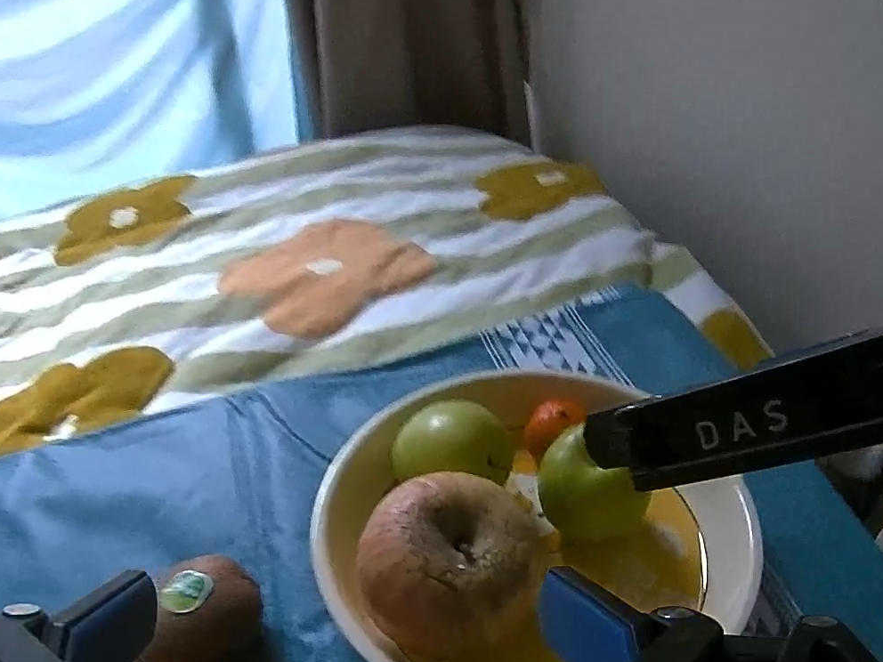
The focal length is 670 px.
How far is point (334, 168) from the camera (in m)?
1.146
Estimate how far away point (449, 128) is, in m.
1.336
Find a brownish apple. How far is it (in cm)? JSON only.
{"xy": [449, 571], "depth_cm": 22.8}
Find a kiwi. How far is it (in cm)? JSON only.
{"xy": [207, 599], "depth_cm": 26.7}
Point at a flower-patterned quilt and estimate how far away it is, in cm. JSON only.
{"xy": [381, 246], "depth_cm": 93.4}
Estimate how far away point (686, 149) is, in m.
0.934
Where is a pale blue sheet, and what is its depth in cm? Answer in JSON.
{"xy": [118, 57], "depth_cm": 130.9}
